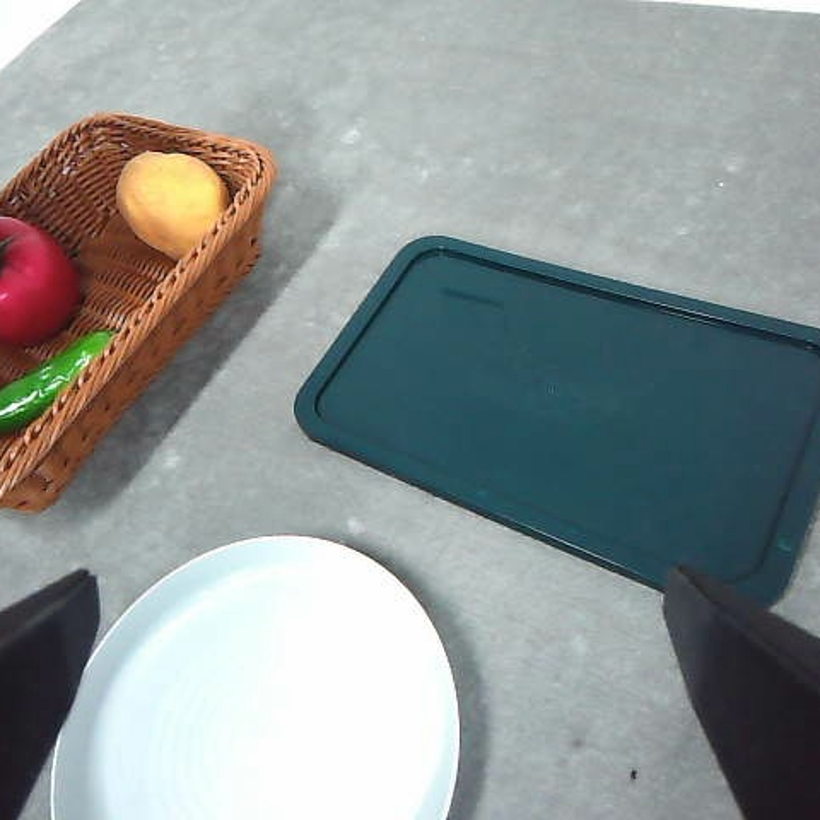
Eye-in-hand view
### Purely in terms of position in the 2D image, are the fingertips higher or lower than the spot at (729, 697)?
In the 2D image, the fingertips appear higher than the spot at (729, 697).

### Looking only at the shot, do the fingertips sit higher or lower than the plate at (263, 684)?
In the shot, the fingertips appear higher than the plate at (263, 684).

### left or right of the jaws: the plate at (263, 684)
Left for the plate at (263, 684).

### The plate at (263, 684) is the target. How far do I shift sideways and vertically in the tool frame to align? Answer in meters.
Go 0.055 m to the left and 0.179 m down.

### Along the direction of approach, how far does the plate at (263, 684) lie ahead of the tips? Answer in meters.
Estimated 0.185 m.

